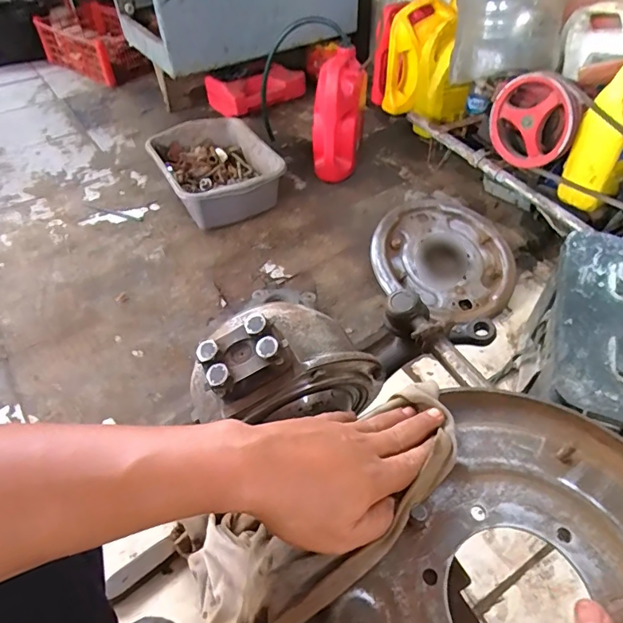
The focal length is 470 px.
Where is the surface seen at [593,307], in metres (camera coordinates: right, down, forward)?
(0.393, -0.006, 0.662)

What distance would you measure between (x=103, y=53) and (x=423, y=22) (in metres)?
0.926

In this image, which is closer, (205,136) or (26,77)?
(205,136)

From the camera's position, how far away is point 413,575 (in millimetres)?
311

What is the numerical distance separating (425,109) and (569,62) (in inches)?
13.30

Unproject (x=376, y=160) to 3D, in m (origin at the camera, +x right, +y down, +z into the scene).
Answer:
(0.171, -0.397, 1.247)

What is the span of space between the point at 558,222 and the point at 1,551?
1035mm

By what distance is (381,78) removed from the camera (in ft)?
4.343

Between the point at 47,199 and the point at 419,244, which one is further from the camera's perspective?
the point at 47,199

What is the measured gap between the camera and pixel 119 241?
107.3 cm

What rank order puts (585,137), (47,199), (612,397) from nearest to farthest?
(612,397) < (585,137) < (47,199)

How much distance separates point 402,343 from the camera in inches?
20.55

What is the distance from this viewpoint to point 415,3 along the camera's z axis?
1.148 meters

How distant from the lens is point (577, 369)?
59.6 cm

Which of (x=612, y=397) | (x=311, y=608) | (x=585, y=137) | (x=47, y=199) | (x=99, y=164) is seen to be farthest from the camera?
(x=99, y=164)

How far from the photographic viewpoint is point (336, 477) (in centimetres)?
28.5

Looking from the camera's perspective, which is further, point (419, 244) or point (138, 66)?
point (138, 66)

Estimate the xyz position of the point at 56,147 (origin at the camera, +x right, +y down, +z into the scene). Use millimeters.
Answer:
(-695, -447, 1296)

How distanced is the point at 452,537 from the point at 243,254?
81.4cm

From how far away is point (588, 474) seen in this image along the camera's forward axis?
1.140 ft

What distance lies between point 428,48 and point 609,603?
1.192 metres

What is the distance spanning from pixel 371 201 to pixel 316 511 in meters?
0.971

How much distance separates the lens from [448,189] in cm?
115.6
